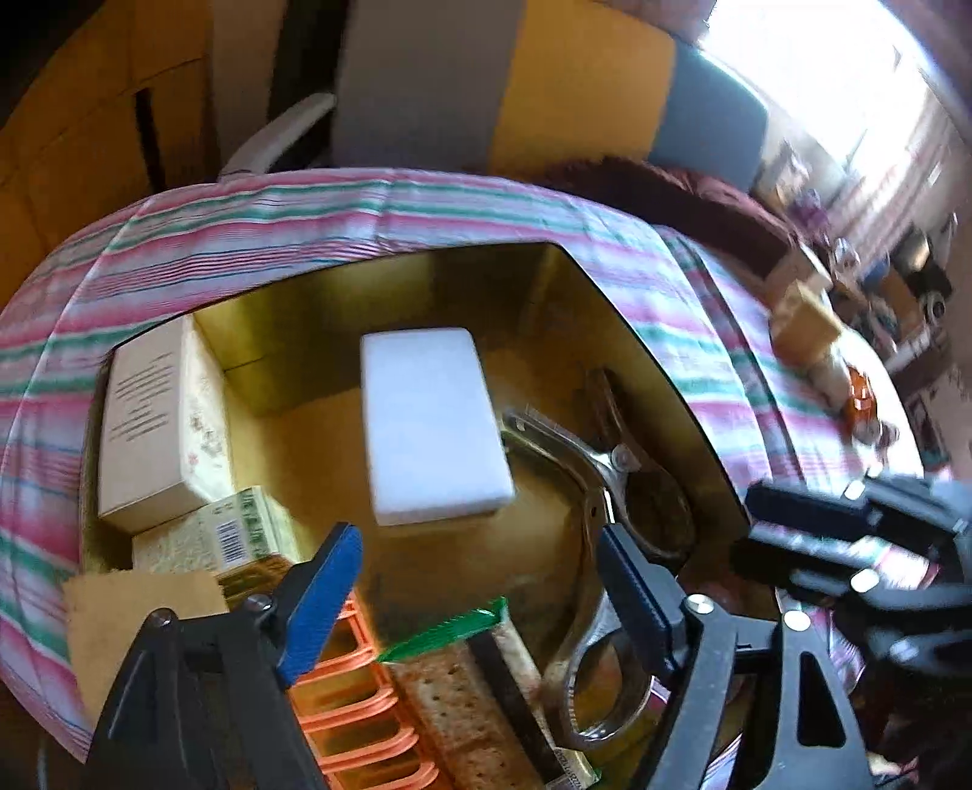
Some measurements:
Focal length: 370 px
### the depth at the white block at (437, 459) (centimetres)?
15.6 cm

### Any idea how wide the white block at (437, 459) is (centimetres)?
5.9 cm

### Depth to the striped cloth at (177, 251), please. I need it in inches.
8.8 in

